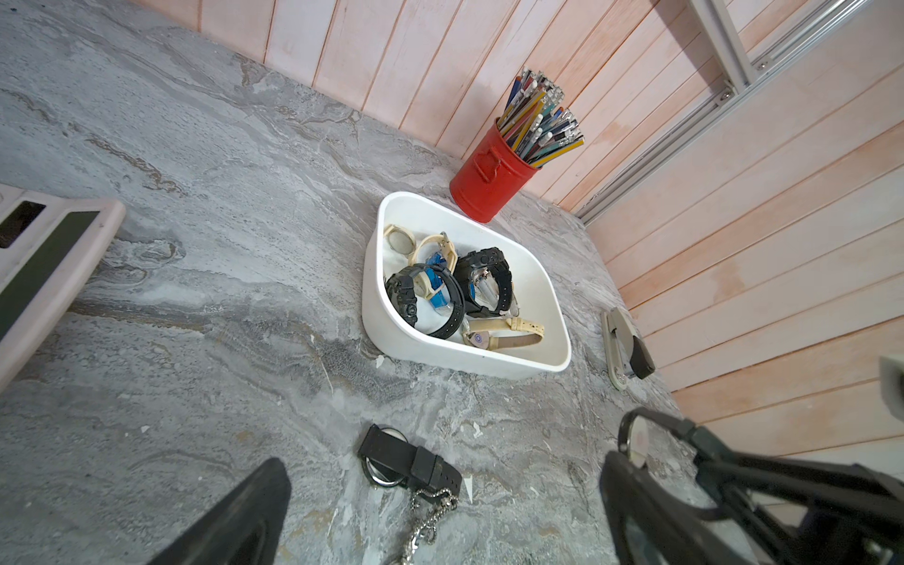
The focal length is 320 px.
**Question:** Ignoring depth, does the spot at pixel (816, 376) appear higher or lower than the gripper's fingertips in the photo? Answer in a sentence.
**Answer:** In the photo, the spot at pixel (816, 376) appears higher than the gripper's fingertips.

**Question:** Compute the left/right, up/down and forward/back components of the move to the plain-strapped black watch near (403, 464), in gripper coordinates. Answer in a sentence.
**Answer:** It's 0.030 m left, 0.127 m down and 0.093 m forward in the gripper's frame.

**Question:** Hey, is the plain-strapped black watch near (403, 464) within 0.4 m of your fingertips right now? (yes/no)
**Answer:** Yes.

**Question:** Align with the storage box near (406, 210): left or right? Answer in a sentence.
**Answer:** The side of the gripper that the storage box near (406, 210) is on is the left.

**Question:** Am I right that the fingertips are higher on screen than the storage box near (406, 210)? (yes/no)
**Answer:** No.

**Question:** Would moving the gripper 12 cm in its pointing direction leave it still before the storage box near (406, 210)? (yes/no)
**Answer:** Yes.

